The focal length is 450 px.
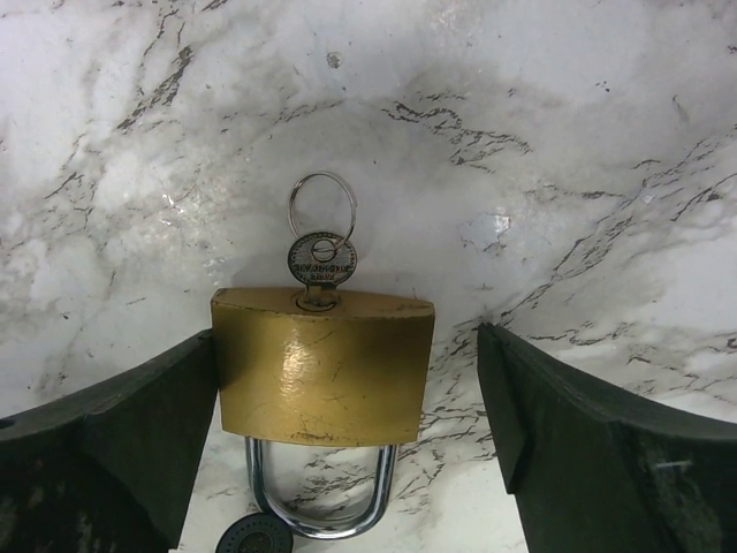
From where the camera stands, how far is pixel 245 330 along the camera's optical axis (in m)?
0.133

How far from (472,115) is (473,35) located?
20mm

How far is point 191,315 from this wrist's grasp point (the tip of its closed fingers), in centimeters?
5.4

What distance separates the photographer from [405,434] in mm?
152

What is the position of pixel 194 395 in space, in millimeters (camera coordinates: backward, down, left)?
(-126, 32, 50)

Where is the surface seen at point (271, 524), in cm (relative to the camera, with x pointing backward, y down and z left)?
(-17.0, 9.3, 3.8)

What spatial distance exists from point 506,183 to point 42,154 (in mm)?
134

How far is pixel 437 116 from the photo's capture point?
125 millimetres

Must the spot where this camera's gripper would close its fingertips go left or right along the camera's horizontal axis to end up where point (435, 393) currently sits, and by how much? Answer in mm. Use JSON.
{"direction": "right", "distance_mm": 29}

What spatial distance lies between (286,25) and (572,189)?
0.302 feet

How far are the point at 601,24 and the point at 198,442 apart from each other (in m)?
0.157

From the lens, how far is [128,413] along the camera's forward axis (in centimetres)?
9.3

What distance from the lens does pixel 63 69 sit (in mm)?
119

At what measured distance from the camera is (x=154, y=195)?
5.23 inches

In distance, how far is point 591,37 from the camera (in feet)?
0.383

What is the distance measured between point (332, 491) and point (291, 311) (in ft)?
0.303

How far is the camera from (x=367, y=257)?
0.463ft

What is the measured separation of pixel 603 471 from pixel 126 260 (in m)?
0.139

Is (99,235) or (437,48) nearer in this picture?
(437,48)

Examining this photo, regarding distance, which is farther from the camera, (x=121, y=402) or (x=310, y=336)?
(x=310, y=336)

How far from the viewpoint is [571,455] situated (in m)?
0.087

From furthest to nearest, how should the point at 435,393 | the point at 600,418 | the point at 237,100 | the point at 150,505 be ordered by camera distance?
the point at 435,393 > the point at 237,100 > the point at 150,505 > the point at 600,418

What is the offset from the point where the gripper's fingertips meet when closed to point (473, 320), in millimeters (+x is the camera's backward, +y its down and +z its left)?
(-1, -6, -40)

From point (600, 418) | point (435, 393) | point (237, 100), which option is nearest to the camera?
point (600, 418)

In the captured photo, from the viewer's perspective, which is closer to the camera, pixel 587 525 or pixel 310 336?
pixel 587 525

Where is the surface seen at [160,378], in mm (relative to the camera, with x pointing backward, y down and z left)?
(-106, 23, 50)

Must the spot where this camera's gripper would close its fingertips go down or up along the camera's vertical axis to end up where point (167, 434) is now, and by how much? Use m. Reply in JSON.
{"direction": "down", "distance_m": 0.018}
